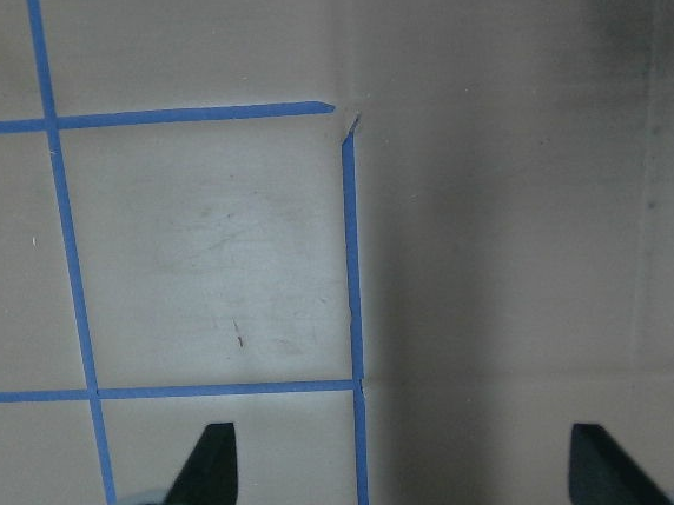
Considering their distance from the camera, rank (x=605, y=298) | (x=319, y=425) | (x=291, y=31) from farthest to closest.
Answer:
1. (x=319, y=425)
2. (x=605, y=298)
3. (x=291, y=31)

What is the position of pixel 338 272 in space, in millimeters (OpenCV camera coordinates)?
(2, 17, 464)

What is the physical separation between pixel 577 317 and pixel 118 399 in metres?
0.410

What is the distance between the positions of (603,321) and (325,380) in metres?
0.244

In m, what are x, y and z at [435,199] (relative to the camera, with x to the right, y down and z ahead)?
(0.080, -0.043, 0.448)

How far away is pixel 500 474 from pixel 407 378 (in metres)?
0.129

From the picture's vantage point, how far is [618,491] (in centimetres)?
10.5

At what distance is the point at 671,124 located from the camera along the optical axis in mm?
426

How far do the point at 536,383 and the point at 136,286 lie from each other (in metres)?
0.357

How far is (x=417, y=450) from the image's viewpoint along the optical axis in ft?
1.626

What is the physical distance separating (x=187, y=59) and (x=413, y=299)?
0.264m

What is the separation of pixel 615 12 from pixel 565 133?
95 mm

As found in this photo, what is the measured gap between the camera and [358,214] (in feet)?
1.487

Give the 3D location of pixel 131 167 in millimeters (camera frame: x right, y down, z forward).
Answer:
(-167, -69, 454)

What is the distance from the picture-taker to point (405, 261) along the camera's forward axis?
45.9cm

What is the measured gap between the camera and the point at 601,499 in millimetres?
112

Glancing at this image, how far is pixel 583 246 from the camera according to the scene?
449mm

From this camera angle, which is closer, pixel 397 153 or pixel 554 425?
pixel 397 153

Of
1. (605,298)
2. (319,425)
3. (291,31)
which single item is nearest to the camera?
(291,31)

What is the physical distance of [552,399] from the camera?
479 millimetres

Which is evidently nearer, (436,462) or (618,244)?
(618,244)

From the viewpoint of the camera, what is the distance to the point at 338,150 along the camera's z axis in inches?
17.45

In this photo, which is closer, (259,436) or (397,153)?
(397,153)
